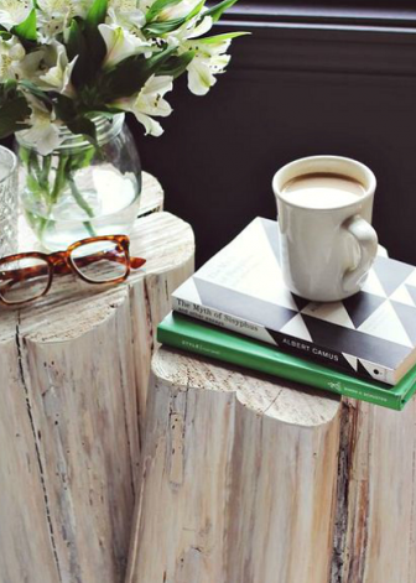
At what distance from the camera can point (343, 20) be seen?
1.53m

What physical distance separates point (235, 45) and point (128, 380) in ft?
1.76

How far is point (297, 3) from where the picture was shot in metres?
1.57

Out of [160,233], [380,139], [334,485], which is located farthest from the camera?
[380,139]

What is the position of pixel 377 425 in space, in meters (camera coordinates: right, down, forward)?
(0.15, 0.12, 1.05)

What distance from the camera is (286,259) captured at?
3.66 ft

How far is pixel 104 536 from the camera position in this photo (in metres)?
1.28

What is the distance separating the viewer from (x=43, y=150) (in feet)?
3.71

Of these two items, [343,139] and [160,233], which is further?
[343,139]

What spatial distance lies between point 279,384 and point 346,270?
0.41ft

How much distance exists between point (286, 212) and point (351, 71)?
0.53 m

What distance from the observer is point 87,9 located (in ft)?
3.63

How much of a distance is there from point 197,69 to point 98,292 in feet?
0.81

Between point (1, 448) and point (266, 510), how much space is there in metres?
0.30

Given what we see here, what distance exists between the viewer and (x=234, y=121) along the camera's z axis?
5.28ft

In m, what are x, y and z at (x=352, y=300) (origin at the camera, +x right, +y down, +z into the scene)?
(0.14, 0.01, 1.13)

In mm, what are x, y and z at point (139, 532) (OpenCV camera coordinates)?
(-70, 246, 1178)

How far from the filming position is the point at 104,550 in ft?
4.24

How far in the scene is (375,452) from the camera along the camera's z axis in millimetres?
1065

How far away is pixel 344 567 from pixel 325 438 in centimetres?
17

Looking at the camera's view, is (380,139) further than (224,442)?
Yes

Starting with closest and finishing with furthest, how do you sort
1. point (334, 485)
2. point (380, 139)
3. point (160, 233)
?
point (334, 485) < point (160, 233) < point (380, 139)
